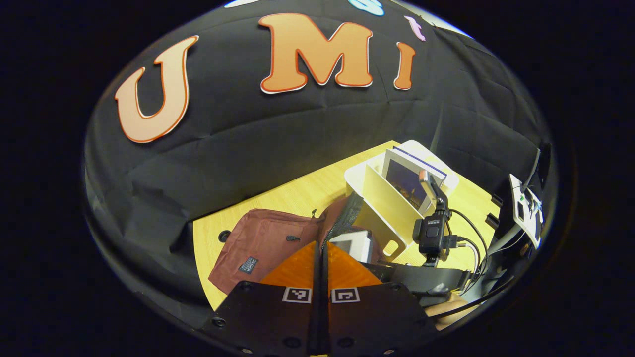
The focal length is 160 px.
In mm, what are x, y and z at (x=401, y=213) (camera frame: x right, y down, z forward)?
(212, 89, 342)

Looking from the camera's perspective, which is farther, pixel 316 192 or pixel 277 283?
pixel 316 192

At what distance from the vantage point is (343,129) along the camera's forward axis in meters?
0.57

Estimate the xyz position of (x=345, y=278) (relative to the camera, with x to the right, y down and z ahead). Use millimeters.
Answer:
(19, 70, 82)

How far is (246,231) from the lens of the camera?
0.39m

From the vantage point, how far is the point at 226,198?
0.51 metres

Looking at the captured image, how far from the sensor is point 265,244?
0.37m

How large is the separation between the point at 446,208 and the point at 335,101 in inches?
18.28

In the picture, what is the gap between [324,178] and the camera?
25.66 inches

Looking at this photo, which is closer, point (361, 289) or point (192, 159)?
point (361, 289)

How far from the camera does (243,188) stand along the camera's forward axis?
0.52 metres

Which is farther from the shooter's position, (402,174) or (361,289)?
(402,174)

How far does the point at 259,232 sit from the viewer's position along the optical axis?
0.39 m

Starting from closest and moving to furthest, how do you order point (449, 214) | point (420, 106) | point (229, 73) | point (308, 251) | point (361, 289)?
point (361, 289), point (308, 251), point (449, 214), point (229, 73), point (420, 106)

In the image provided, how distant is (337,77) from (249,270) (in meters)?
0.65

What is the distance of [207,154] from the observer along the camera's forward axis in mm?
364

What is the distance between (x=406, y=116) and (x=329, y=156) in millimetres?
579

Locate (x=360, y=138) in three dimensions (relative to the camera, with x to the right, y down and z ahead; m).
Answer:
(0.201, -0.223, 0.664)

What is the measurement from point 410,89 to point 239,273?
107.9 centimetres

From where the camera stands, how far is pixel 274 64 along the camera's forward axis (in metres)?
0.28

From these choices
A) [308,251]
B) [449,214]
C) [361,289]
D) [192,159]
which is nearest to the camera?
[361,289]

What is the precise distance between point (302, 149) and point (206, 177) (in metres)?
0.34

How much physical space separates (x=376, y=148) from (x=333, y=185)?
0.37 meters
